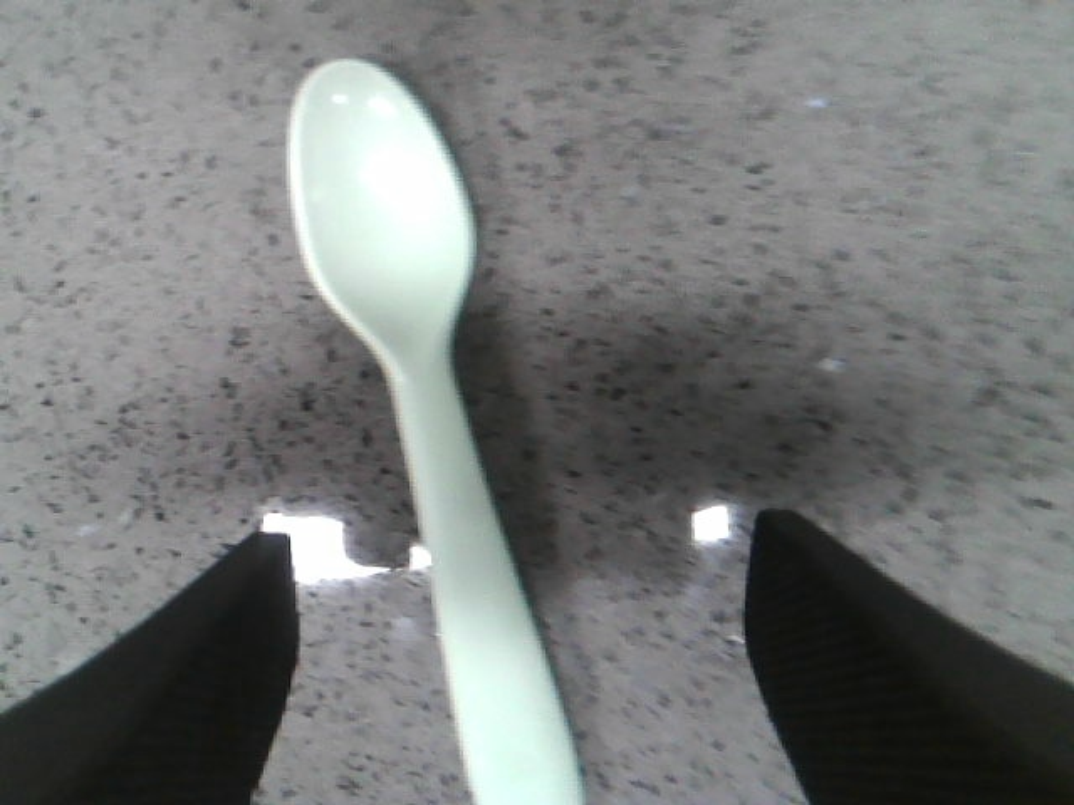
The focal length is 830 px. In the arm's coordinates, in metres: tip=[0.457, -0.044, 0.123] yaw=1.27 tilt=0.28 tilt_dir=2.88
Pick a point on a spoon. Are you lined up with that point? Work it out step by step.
Spoon: pixel (388, 220)
Spot straight below the gripper: (516, 476)
Error right in the image ≈ -0.025 m
Error up in the image ≈ 0.055 m
Image right, in the arm's axes = (cos(yaw), sin(yaw)) = (cos(1.27), sin(1.27)) = (0.296, 0.955)
Image up, in the arm's axes = (-sin(yaw), cos(yaw)) = (-0.955, 0.296)
Move = error right × image right + error up × image up = -0.025 × (0.296, 0.955) + 0.055 × (-0.955, 0.296) = (-0.060, -0.008) m
Goal = tip + move = (0.457, -0.044) + (-0.060, -0.008) = (0.397, -0.052) m
Length of the move = √((-0.060)² + (-0.008)²) = 0.061 m
Lined up (within 0.02 m)? 0.061 ≥ 0.02, so no
